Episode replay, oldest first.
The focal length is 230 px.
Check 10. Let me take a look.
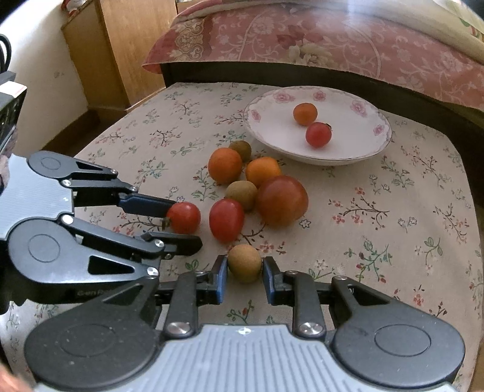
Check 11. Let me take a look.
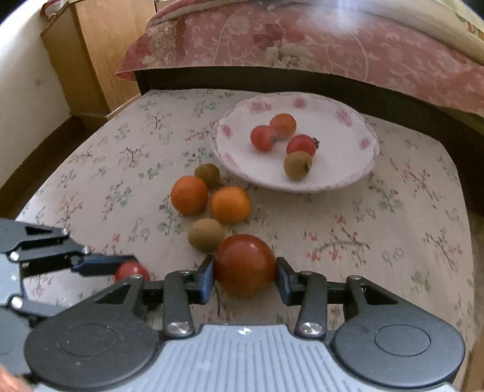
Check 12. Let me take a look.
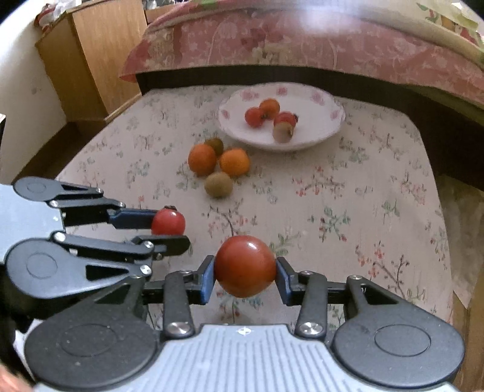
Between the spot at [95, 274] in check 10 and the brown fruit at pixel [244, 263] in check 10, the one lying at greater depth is the brown fruit at pixel [244, 263] in check 10.
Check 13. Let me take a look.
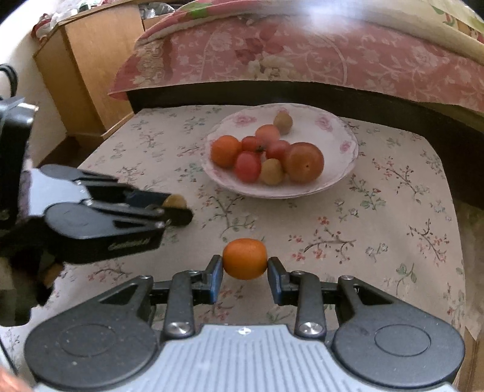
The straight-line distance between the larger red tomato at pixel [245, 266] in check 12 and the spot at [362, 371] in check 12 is 9.4 cm.
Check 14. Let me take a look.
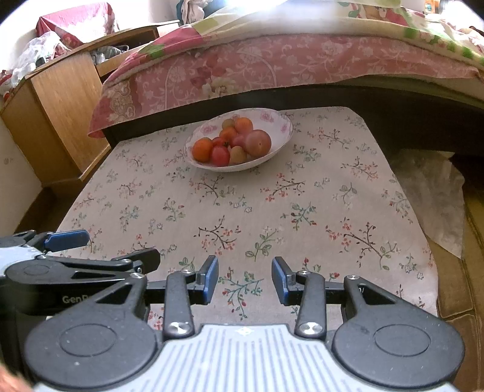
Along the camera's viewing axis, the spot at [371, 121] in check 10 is 24.6 cm out.
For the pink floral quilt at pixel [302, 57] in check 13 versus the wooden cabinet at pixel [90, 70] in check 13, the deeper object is the wooden cabinet.
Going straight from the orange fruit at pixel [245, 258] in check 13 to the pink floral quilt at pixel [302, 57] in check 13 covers 30.6 cm.
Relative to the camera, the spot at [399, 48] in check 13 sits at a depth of 19.9 cm.
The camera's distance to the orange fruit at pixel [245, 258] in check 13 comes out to 13.4 cm.
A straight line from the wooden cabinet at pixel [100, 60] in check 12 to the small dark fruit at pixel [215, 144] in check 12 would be 77.5 cm long.
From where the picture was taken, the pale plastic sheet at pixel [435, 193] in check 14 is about 47.5 cm away.
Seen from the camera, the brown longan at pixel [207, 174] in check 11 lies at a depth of 21.6 cm.
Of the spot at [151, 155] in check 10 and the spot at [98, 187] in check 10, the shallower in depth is the spot at [98, 187] in check 10.
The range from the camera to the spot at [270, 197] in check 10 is 17.7 cm.
